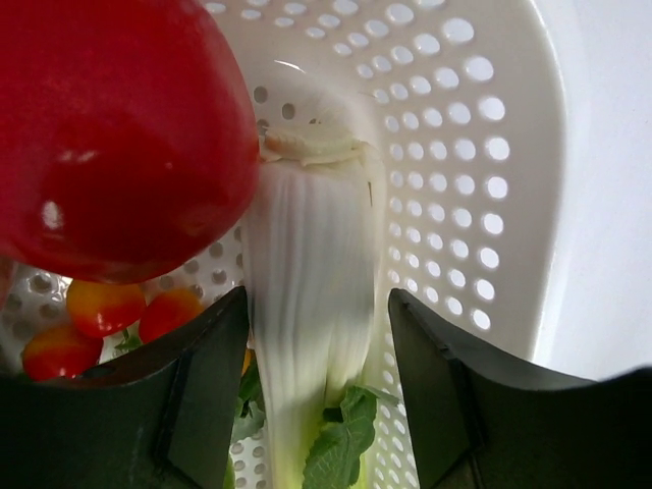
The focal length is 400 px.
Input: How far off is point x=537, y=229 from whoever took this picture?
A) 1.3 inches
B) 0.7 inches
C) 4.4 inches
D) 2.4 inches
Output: C
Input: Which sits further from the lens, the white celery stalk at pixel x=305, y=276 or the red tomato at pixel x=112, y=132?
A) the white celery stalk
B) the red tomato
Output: A
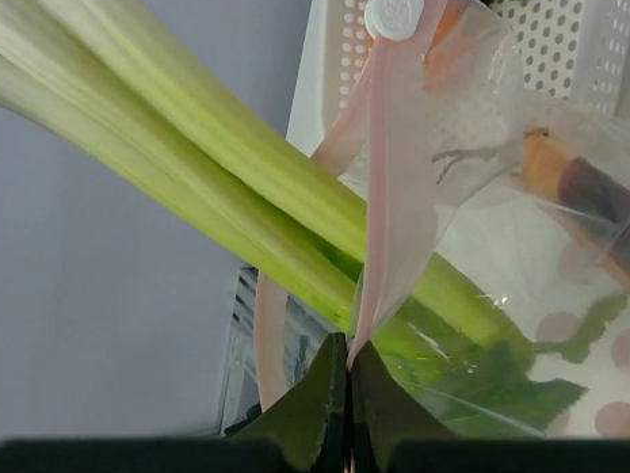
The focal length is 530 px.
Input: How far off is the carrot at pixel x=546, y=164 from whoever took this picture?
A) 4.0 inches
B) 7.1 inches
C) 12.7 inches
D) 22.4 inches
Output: C
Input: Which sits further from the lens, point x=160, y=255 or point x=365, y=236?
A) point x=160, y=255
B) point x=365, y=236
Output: A
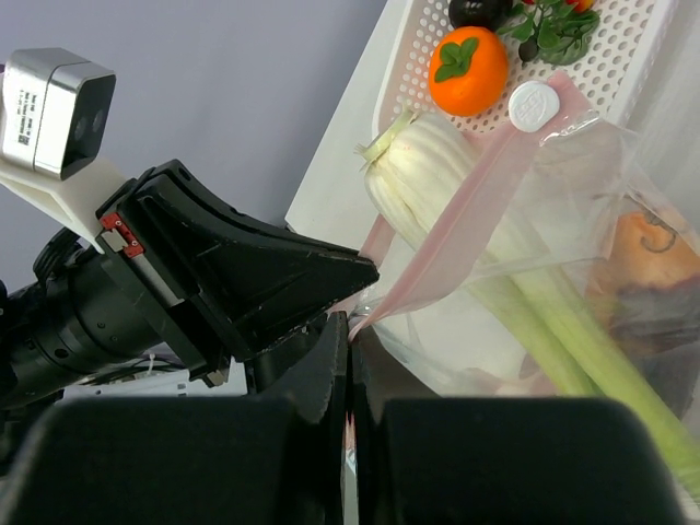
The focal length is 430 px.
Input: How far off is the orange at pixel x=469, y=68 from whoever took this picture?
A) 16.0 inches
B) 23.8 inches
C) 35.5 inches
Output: A
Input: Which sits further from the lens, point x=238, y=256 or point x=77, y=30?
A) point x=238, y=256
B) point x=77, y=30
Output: B
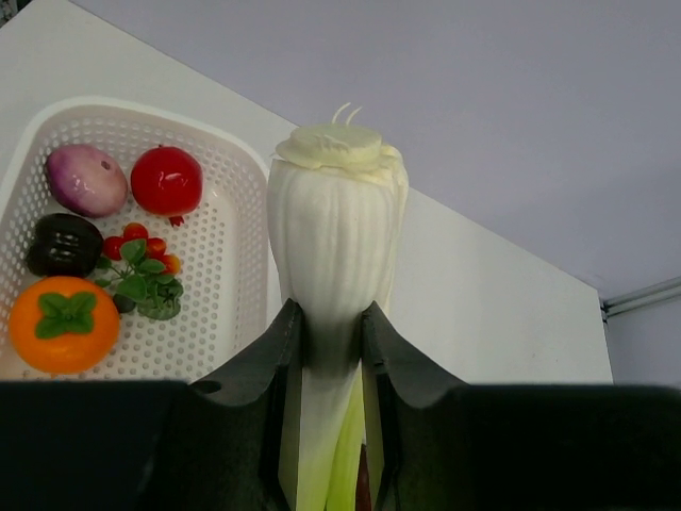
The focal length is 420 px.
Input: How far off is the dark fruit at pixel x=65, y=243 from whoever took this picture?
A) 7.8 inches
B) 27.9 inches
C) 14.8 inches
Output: C
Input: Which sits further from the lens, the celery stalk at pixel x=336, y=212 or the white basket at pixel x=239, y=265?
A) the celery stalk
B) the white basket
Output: B
